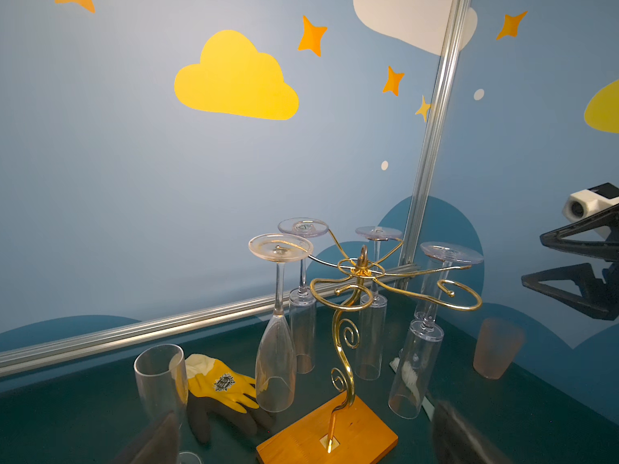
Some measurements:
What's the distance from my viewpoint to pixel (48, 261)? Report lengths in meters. about 0.47 meters
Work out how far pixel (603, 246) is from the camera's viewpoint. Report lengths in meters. about 0.27 meters
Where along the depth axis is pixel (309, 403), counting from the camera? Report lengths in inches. about 20 inches
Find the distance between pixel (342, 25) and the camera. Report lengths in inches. about 25 inches
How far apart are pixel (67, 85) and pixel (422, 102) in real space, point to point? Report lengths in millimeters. about 809 millimeters
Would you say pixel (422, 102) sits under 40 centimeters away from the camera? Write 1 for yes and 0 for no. 0
